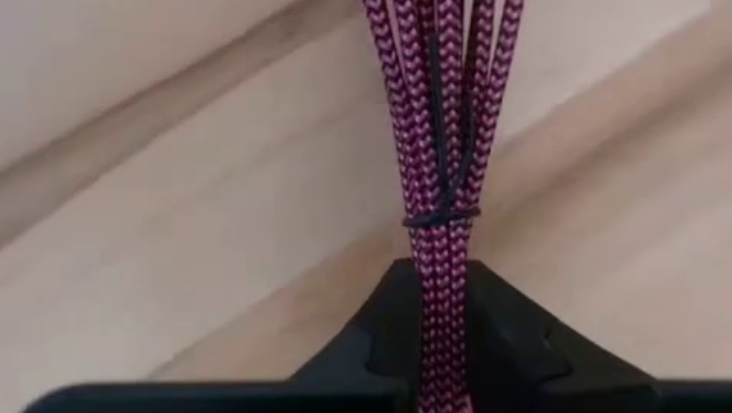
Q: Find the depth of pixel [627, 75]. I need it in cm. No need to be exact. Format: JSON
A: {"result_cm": 12}
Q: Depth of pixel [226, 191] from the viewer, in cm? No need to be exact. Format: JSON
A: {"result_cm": 12}
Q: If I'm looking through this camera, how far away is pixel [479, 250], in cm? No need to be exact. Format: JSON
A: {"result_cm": 12}
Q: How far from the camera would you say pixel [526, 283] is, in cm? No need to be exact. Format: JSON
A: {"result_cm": 13}
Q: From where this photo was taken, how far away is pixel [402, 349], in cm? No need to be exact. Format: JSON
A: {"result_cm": 7}
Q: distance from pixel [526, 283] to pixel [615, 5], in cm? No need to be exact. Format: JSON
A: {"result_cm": 7}
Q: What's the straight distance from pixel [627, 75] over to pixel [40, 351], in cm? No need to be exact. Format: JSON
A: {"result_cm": 16}
